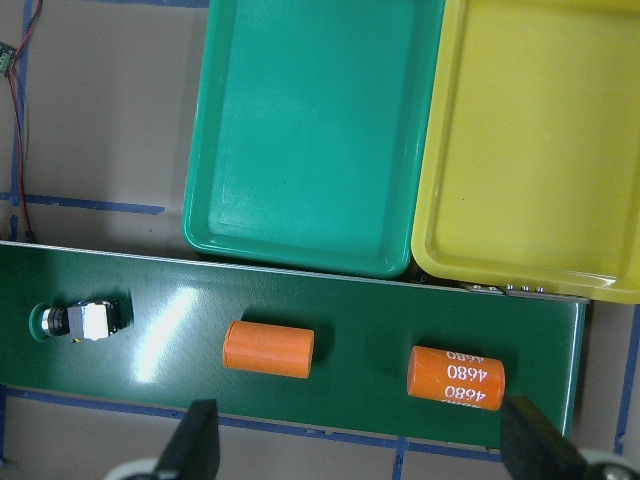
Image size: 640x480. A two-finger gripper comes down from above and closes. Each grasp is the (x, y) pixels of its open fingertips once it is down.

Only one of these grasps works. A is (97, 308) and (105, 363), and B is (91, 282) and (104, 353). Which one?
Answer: B

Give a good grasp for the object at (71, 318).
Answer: [[74, 292], [82, 347]]

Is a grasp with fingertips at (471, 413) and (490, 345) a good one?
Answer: Yes

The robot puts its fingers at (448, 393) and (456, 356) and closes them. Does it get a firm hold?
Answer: No

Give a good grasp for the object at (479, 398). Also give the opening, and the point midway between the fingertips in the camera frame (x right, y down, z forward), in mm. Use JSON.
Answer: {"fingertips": [[446, 408], [458, 341]], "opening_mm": 67, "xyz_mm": [125, 130, 446]}

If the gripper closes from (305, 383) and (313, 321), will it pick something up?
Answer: Yes

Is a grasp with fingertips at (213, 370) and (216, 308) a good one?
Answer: No

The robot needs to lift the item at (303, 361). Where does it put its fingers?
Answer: [[266, 379], [274, 314]]

